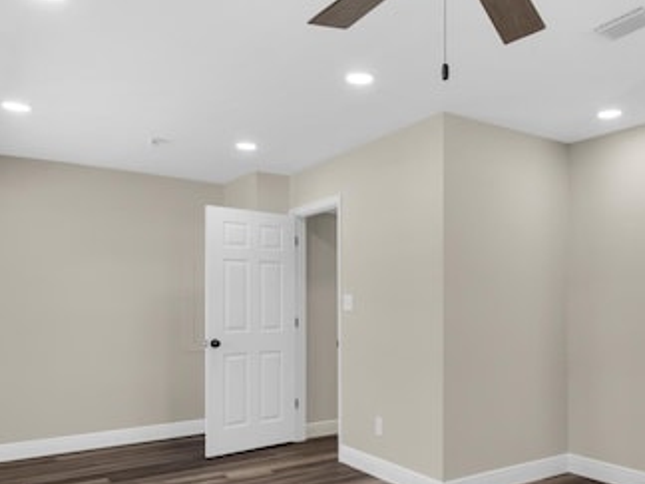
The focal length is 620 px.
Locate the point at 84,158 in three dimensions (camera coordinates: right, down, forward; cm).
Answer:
(-198, -69, 584)

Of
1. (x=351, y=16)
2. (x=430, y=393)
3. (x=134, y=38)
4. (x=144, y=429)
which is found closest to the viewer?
(x=351, y=16)

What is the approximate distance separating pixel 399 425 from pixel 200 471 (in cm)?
169

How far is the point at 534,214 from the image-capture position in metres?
4.39

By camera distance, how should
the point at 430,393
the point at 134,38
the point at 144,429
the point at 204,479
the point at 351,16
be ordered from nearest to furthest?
1. the point at 351,16
2. the point at 134,38
3. the point at 430,393
4. the point at 204,479
5. the point at 144,429

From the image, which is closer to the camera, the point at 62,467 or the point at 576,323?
the point at 576,323

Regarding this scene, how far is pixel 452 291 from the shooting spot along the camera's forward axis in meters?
3.98

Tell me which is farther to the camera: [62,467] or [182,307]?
[182,307]

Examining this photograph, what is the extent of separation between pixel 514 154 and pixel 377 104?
3.62ft

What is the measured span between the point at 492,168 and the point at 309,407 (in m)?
3.07

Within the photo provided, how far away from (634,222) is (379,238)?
5.99 feet

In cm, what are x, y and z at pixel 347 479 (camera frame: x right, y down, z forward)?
(19, 174, 452)

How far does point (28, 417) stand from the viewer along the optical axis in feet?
18.8

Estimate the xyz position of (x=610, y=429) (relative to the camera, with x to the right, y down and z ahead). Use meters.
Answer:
(2.04, 1.33, 4.10)

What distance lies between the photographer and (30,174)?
5.93 m

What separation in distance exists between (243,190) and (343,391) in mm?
2307

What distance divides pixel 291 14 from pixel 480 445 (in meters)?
2.88

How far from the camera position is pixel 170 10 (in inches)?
113

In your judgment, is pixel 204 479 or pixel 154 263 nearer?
pixel 204 479

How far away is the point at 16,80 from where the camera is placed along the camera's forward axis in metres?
3.90

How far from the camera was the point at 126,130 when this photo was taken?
485 cm

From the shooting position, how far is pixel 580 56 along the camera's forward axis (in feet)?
9.94

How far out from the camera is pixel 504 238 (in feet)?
13.9
